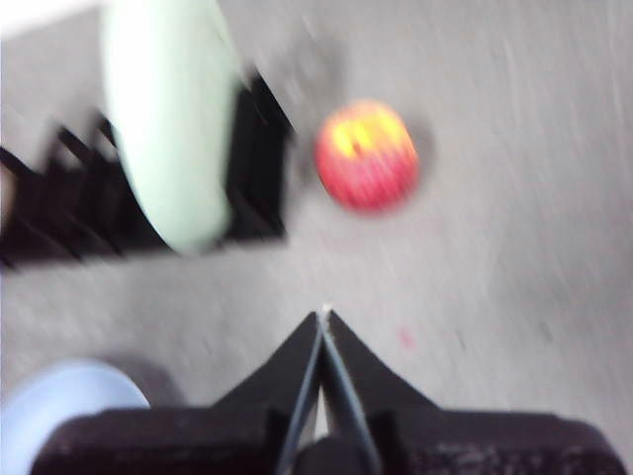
The plate rack at pixel (x=88, y=212) from the table at pixel (x=496, y=248), distance? Answer in inches. No need to be exact. Say it as you would aloud.
thirteen inches
What's the distance to the blue plate at pixel (x=64, y=410) from the camera position? Answer in inches. No need to be exact. Say it as you would aloud.
fifteen inches
Say the depth of the pale green plate at pixel (x=169, y=130). Answer in inches. No need to be exact. Say it as you would aloud.
ten inches
How far do you reckon the spot at (x=551, y=342) is from the blue plate at pixel (x=64, y=410)? Answer in inches. No need to be exact. Say it as you would aloud.
fifteen inches
